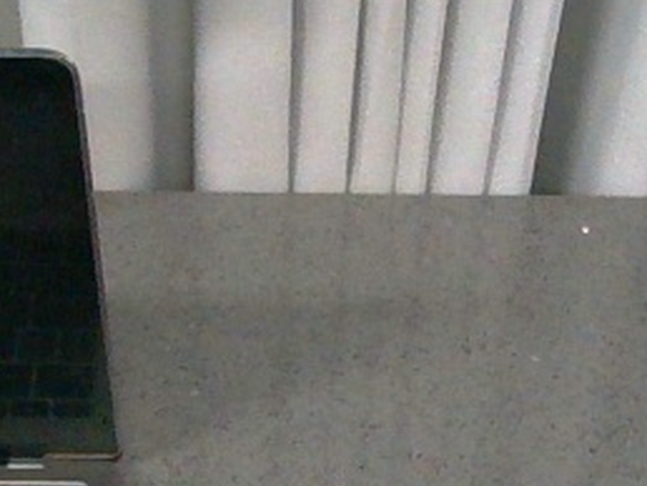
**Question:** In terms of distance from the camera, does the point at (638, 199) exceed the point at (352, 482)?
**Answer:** Yes.

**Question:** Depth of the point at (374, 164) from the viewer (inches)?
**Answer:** Approximately 24.9 inches.

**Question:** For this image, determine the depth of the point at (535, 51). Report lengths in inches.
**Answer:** Approximately 23.3 inches.

